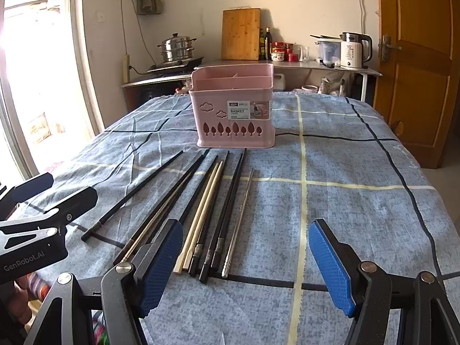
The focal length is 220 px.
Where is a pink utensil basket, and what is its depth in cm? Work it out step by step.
Location: (230, 97)
Opposite edges: (192, 107), (271, 105)
Span in pixels = √((271 - 192)² + (107 - 105)²) = 79 px
True span ≈ 14.0 cm
Depth = focal length · true span / span in pixels = 220 · 14.0 / 79 = 39.0 cm
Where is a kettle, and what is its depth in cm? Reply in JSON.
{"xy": [352, 42], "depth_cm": 105.4}
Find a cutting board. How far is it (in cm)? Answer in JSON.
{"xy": [240, 24], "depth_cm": 147.1}
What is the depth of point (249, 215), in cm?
26.0
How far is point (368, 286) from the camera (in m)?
0.06
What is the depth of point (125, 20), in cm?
127.8
